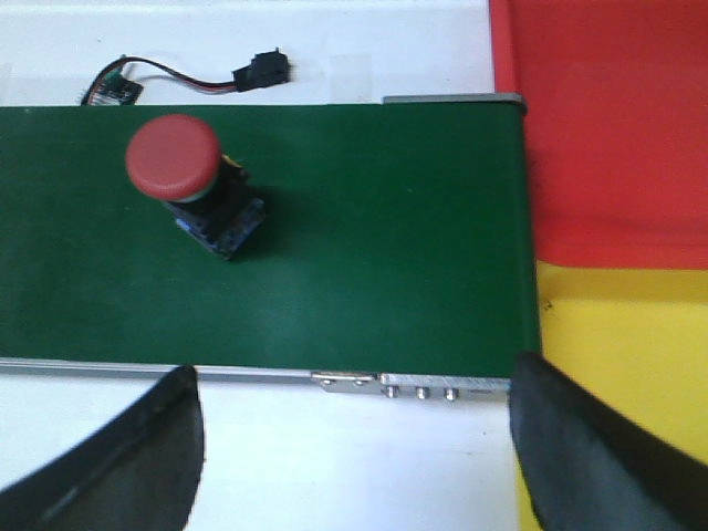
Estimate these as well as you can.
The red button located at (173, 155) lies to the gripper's left.
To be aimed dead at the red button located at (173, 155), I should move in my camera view up.
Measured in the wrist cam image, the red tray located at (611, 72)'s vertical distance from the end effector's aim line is 2 inches up.
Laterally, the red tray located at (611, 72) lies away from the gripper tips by 7 inches to the right.
